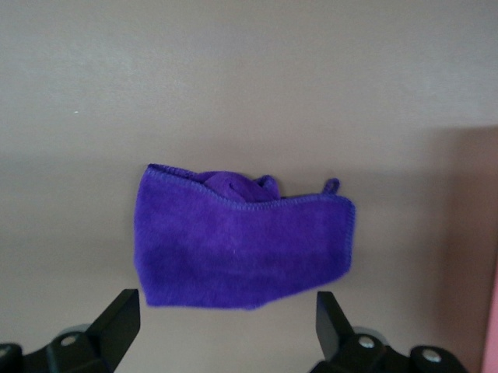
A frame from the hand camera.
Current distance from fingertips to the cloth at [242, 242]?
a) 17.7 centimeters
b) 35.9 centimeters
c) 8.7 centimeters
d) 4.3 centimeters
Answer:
c
